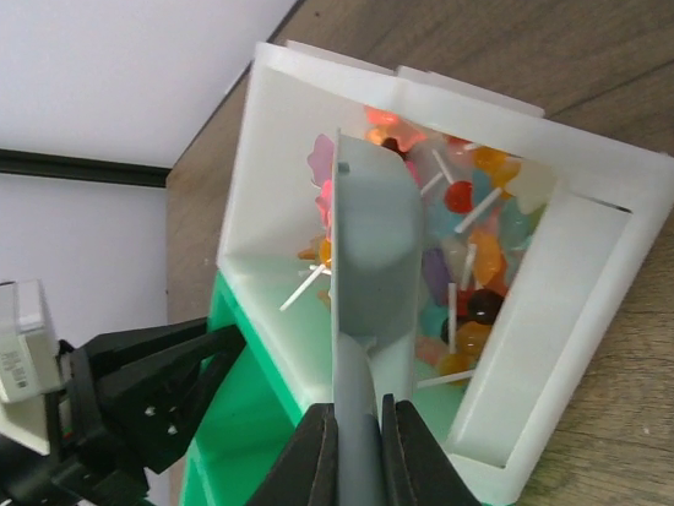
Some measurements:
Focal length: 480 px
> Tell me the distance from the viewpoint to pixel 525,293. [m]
Approx. 0.137 m.
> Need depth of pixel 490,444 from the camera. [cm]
Approx. 15.2 cm.
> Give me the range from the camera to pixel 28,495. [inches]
Approx. 9.4 in.
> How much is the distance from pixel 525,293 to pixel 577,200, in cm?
Approx. 3.0 cm.
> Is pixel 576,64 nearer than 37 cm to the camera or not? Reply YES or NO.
YES.
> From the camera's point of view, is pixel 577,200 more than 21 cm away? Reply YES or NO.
NO.
